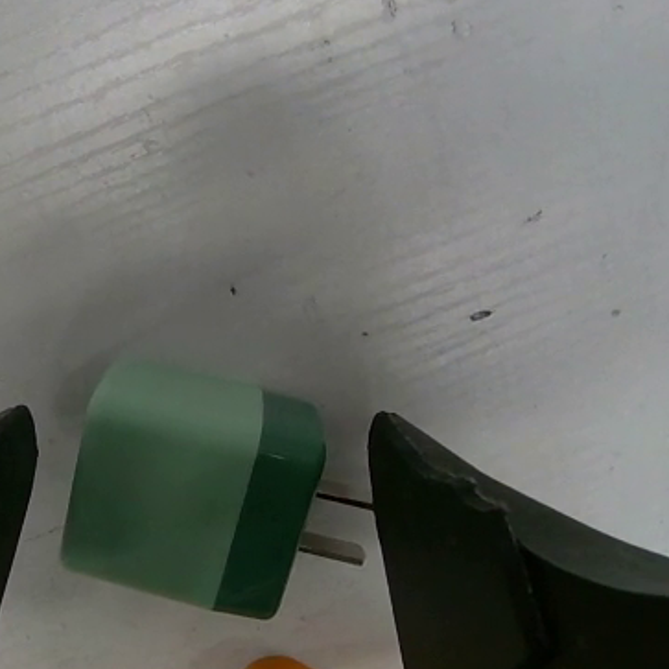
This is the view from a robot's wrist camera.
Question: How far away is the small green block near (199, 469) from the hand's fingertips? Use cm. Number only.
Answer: 2

